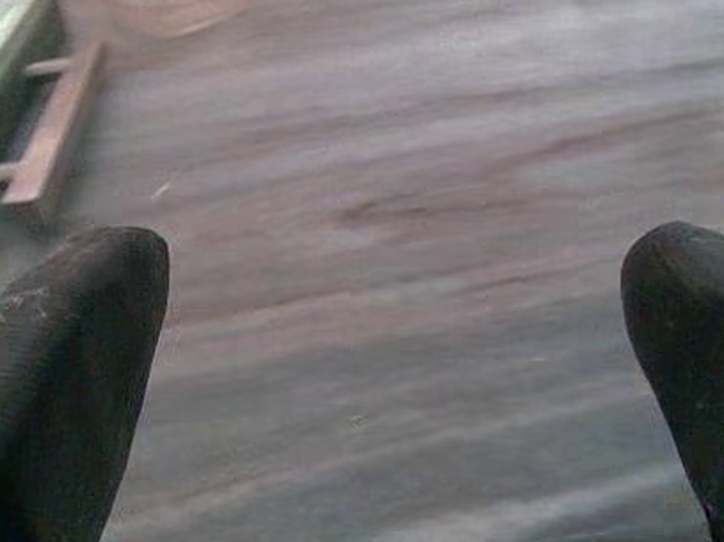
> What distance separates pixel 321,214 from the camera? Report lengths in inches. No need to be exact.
10 inches.
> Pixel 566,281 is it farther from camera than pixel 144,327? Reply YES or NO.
YES.
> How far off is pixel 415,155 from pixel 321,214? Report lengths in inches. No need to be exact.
2 inches.
